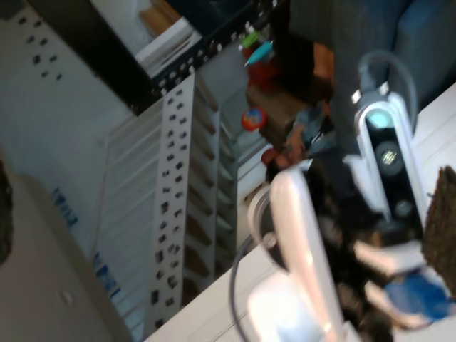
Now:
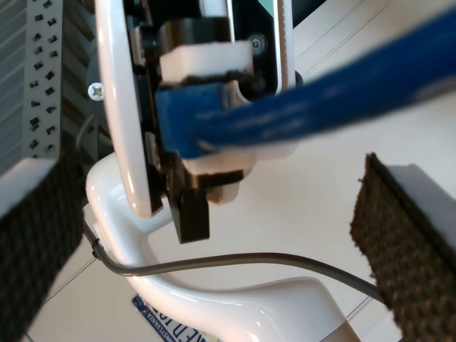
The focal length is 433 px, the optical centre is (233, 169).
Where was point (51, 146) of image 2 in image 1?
[177, 228]
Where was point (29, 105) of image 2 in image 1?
[161, 191]
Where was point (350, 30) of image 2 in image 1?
out of view
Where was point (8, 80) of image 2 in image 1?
[145, 170]
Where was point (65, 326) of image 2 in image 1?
out of view
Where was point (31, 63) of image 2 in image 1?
[165, 156]
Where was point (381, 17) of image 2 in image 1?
out of view
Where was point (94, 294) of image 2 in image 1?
out of view
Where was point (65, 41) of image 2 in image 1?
[194, 136]
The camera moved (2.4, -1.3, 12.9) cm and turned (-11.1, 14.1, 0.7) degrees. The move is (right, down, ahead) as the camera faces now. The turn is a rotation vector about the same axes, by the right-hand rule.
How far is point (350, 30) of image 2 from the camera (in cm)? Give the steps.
Same point in image 1: out of view, so can't triangulate
Estimated depth ≈ 145.8 cm
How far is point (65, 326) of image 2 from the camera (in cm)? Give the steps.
Same point in image 1: out of view, so can't triangulate
Estimated depth ≈ 132.3 cm
